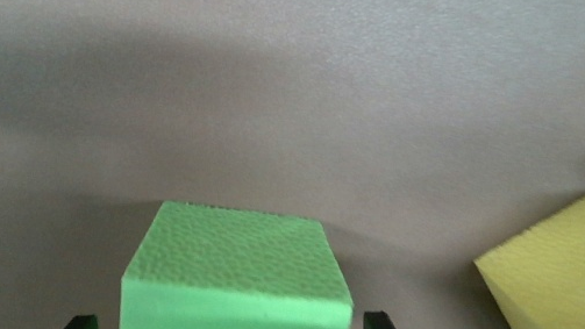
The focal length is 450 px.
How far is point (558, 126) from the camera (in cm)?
16.7
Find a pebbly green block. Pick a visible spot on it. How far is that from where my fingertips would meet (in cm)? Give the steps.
Where the fingertips would meet: at (232, 319), depth: about 16.4 cm
Pebbly green block: at (237, 309), depth: about 11.5 cm
Ahead = object depth - fingertip depth = 11.5 - 16.4 = -4.9 cm
Right of the fingertips: about 0.5 cm
Down from the fingertips: about -2.0 cm
Distance = sqrt(ahead^2 + right^2 + down^2) = sqrt((-4.9)^2 + 0.5^2 + (-2.0)^2) = 5.3 cm
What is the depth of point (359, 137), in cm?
16.6
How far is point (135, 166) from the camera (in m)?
0.166
